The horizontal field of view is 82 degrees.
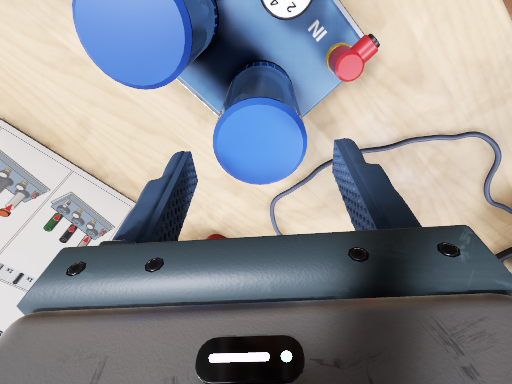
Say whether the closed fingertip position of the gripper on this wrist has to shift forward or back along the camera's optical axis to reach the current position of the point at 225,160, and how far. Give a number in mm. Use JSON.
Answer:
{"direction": "forward", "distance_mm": 22}

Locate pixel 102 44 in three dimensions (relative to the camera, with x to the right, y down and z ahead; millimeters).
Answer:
(-78, -75, 149)

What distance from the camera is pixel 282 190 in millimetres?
375

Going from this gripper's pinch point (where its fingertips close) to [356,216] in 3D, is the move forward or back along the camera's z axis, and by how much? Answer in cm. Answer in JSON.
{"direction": "back", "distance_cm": 4.6}

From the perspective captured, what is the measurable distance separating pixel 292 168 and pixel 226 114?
5.3cm

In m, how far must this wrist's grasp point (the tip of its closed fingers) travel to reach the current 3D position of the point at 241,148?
0.024

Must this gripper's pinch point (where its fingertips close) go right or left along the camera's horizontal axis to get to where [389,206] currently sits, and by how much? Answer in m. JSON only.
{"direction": "right", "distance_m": 0.043}

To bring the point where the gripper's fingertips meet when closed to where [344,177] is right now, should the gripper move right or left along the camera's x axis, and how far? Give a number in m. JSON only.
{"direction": "right", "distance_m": 0.037}

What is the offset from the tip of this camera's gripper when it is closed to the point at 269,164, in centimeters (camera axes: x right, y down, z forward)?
(0.5, 0.0, 2.3)

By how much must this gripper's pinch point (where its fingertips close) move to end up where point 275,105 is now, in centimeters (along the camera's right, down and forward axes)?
(0.7, -3.2, 0.3)

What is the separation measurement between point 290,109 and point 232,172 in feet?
0.177

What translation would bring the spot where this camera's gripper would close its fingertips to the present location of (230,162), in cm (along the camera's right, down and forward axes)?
(-2.0, -0.2, 2.3)

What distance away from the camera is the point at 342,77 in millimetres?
225

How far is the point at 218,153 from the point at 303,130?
5.4 cm

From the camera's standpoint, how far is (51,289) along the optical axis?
70mm

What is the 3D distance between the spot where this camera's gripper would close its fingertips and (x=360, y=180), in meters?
0.060

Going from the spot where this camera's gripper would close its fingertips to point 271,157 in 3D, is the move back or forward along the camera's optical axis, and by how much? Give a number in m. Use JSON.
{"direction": "forward", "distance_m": 0.020}

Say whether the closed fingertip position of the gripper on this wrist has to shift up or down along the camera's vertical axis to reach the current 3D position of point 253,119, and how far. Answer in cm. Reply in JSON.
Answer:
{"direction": "up", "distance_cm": 2.5}

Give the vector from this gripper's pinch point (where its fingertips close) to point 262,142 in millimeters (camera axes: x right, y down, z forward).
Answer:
(0, -13, 15)

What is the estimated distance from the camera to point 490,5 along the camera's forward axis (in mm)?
259
